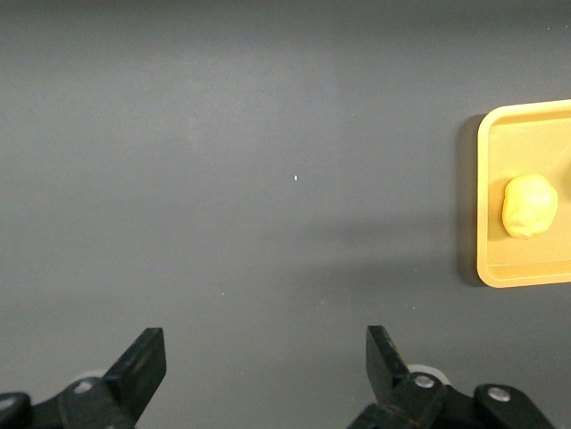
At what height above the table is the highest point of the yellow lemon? The top of the yellow lemon is 5.0 centimetres above the table.
